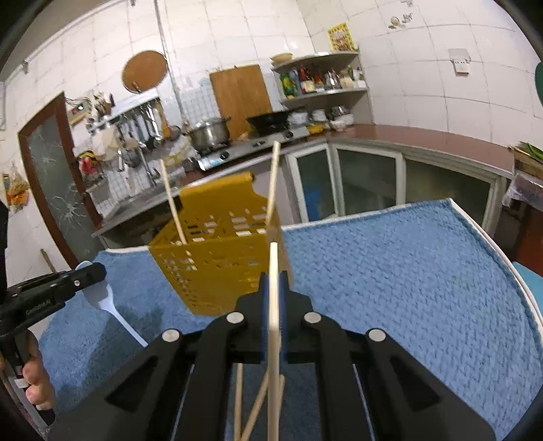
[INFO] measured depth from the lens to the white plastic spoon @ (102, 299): 15.1 centimeters.
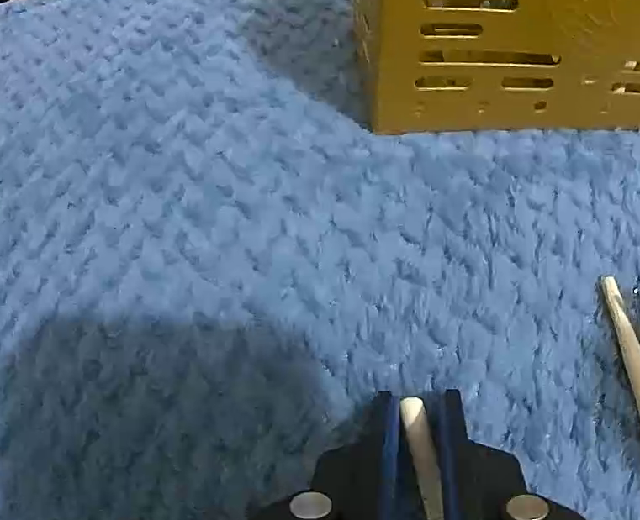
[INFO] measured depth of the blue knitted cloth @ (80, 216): 16.8 centimeters.
